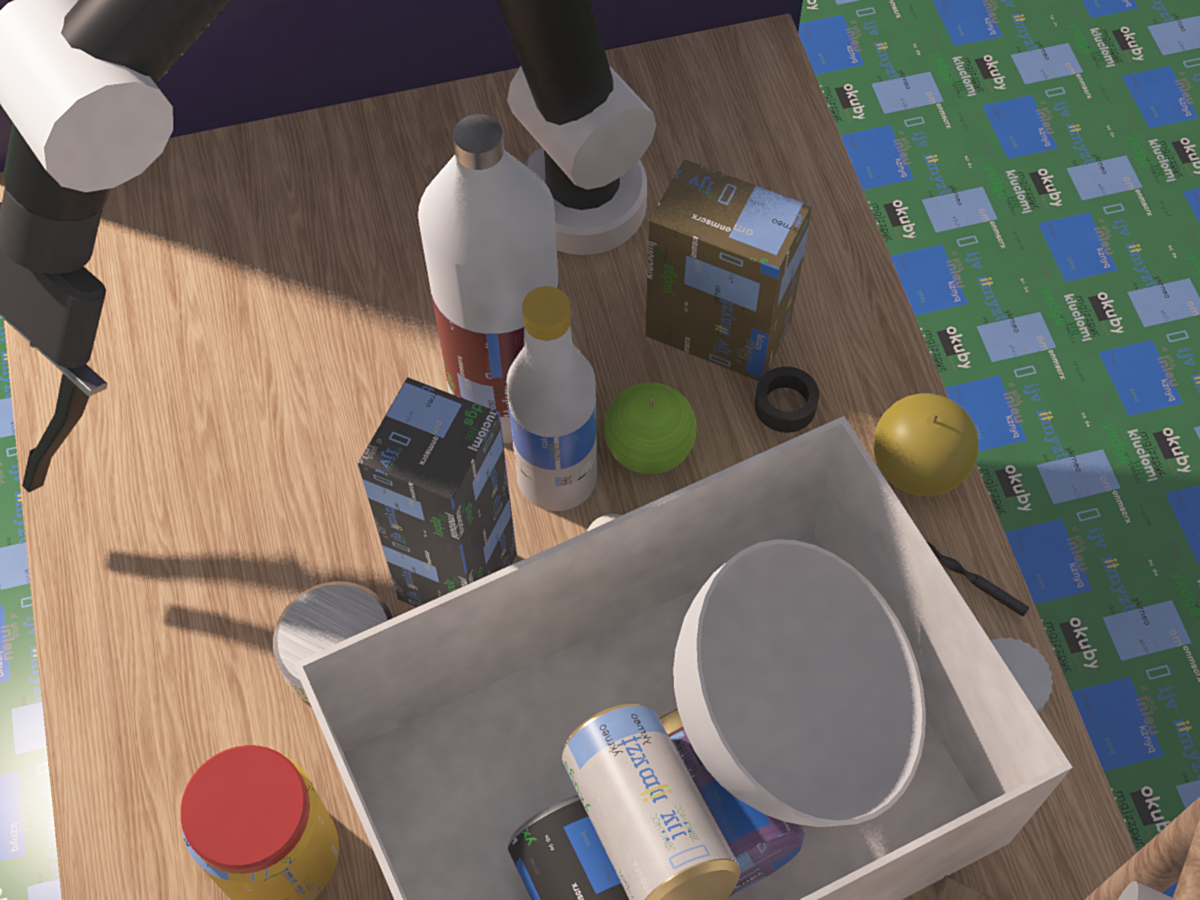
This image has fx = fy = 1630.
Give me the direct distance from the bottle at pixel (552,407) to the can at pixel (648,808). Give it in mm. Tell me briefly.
~276 mm

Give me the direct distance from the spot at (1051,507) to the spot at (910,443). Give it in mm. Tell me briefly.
~1058 mm

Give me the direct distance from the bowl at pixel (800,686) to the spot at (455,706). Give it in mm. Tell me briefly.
~242 mm

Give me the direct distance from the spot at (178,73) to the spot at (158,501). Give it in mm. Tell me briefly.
~356 mm

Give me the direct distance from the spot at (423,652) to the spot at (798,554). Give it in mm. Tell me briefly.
~247 mm

